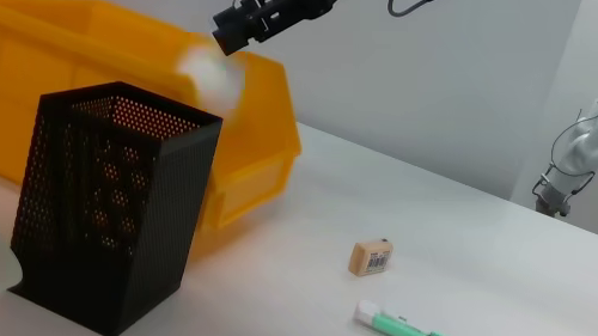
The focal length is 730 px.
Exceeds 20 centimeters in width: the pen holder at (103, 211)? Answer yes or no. no
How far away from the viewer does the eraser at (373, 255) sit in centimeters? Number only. 52.7
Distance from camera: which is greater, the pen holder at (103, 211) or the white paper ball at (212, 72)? white paper ball
